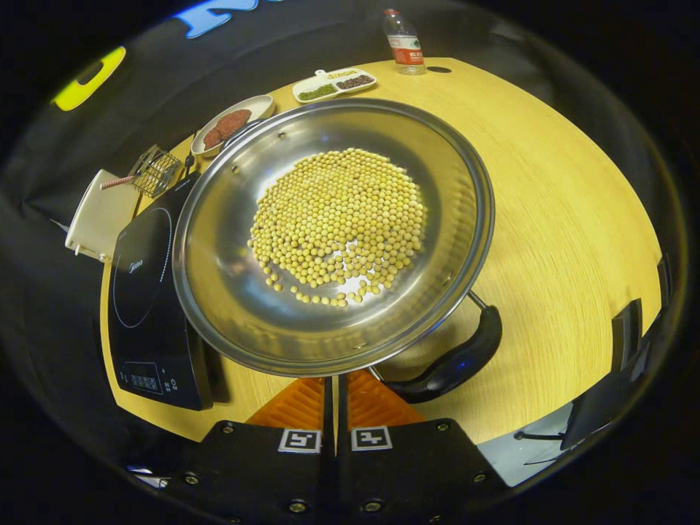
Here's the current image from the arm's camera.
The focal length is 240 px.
Input: Which is the far one, pixel <177, 369> or the black induction cooktop at <143, 291>?
Output: black induction cooktop at <143, 291>
Input: Is the gap between the camera and pixel <305, 437> smaller than 1 inch? Reply YES or NO.
Output: NO.
Input: Pixel <321, 98> vs pixel <385, 417>, which is nearer the lens?
Output: pixel <385, 417>
Input: what depth is pixel <303, 274> at
Give it in inches. Leave out the unit.
Output: 7.5
Input: Determine whether pixel <412, 433> is positioned farther from the camera than pixel <386, 204>. Reply YES or NO.
Output: NO.
